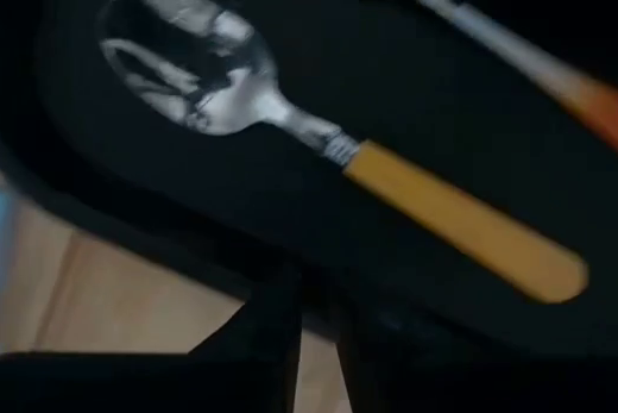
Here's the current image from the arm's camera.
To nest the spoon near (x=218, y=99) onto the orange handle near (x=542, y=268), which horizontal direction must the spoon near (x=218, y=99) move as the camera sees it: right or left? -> right
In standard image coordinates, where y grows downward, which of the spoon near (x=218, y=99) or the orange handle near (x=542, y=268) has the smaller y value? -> the spoon
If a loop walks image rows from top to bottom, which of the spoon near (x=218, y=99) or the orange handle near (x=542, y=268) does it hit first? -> the spoon
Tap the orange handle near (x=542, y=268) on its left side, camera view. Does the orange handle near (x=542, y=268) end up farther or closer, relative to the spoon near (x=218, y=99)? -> farther
